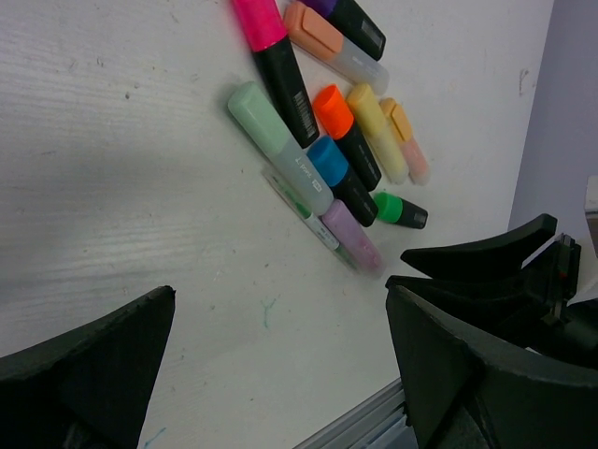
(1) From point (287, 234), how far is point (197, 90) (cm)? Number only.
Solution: 12.2
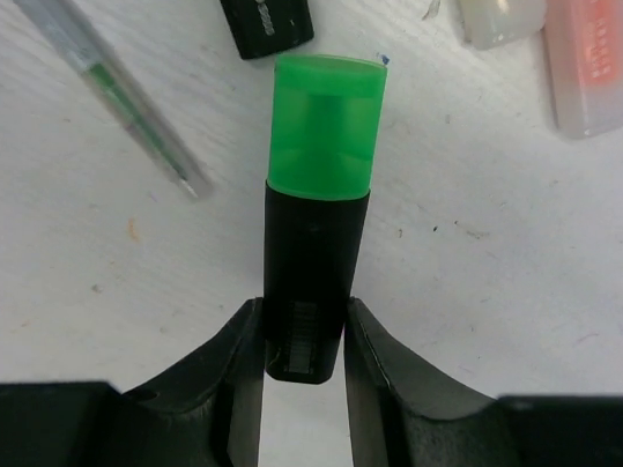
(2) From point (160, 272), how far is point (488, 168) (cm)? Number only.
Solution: 13.2
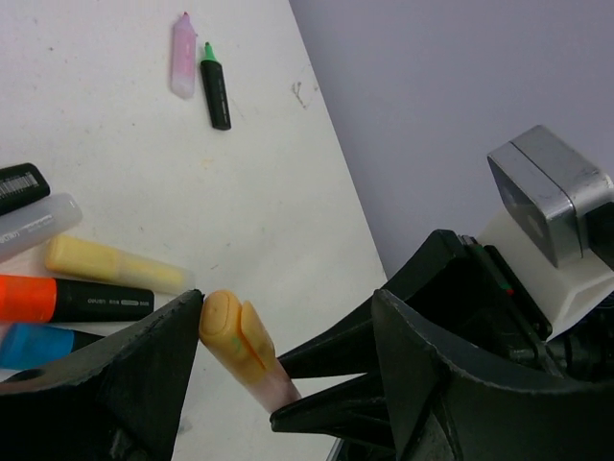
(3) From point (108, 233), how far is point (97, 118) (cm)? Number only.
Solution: 9.4
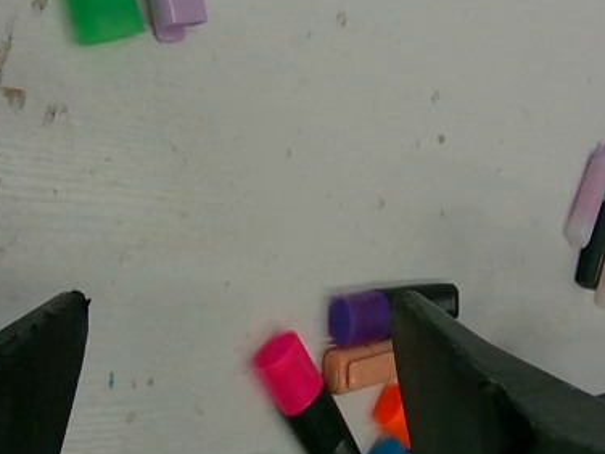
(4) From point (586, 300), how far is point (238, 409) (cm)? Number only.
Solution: 36.7
